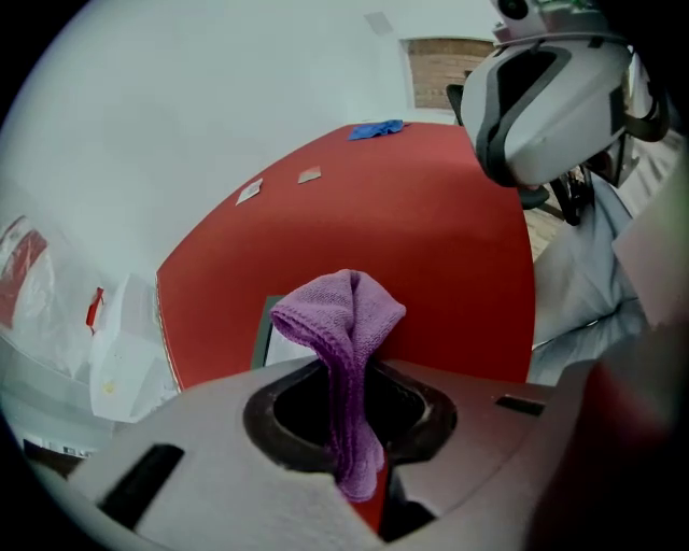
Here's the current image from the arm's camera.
In the actual world, the purple knitted cloth located at [345, 324] is how far from point [249, 145]?
1: 157 mm
2: 339 mm
3: 1570 mm
4: 729 mm

4: 729 mm

Please identify which of point [257, 238] and the purple knitted cloth located at [345, 324] is nearest the camera.
1: the purple knitted cloth located at [345, 324]
2: point [257, 238]

1: the purple knitted cloth located at [345, 324]

what depth is point [338, 210] at
1: 264 mm
2: 131 mm
3: 65 mm
4: 33 mm

1: 264 mm

Depth of point [231, 257] from the viewer?
1: 521 mm
2: 262 mm

2: 262 mm

